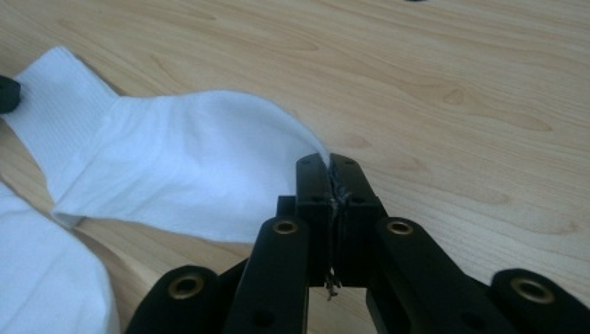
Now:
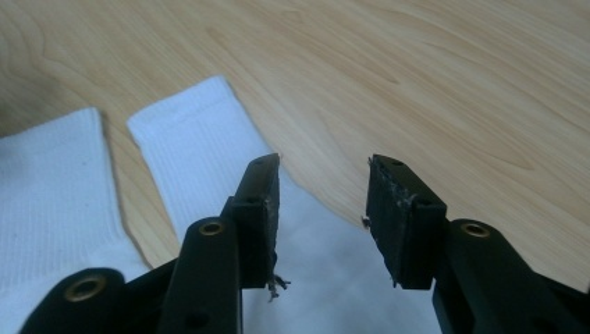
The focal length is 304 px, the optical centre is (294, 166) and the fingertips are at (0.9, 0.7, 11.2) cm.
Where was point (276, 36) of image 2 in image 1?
[116, 12]
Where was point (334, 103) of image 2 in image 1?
[165, 46]
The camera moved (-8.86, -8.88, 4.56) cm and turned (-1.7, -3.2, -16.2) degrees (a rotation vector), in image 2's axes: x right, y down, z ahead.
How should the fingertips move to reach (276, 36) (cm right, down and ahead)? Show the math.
Match in image 1: (116, 12)
Lens distortion: small
Without the rotation = (116, 12) rotated by (1.7, 3.2, 16.2) degrees = (185, -36)
Parallax in x = 185 - 276 = -91 px
Pixels from centre = 185 - 294 = -109 px
Depth = (focal length * move right - pixels from centre * move ahead) / parallax = (304 * (-8.86) - (-109) * 4.56) / (-91) = (-2693.44 - (-497.04)) / (-91) = -2196.4 / (-91) = 24.1 cm
Right of the camera = (x - centre x) * depth / focal length = (276 - 294) * 24.1 / 304 = -1.4 cm
Down from the camera = (y - centre y) * depth / focal length = (36 - 166) * 24.1 / 304 = -10.3 cm
From the fingertips = (right, down, depth) - fingertips = (-1.4, -10.3, 24.1) - (0.9, 0.7, 11.2) = (-2.3, -11.0, 12.9) cm
Between the fingers? no
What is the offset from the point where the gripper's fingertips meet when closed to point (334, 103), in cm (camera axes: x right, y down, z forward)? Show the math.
Match in image 1: (165, 46)
Lens distortion: small
Without the rotation = (165, 46) rotated by (1.7, 3.2, 16.2) degrees = (222, 9)
Parallax in x = 222 - 334 = -112 px
Pixels from centre = 222 - 294 = -72 px
Depth = (focal length * move right - pixels from centre * move ahead) / parallax = (304 * (-8.86) - (-72) * 4.56) / (-112) = (-2693.44 - (-328.32)) / (-112) = -2365.12 / (-112) = 21.1 cm
Right of the camera = (x - centre x) * depth / focal length = (334 - 294) * 21.1 / 304 = 2.8 cm
Down from the camera = (y - centre y) * depth / focal length = (103 - 166) * 21.1 / 304 = -4.4 cm
From the fingertips = (right, down, depth) - fingertips = (2.8, -4.4, 21.1) - (0.9, 0.7, 11.2) = (1.9, -5.1, 9.9) cm
Between the fingers? no
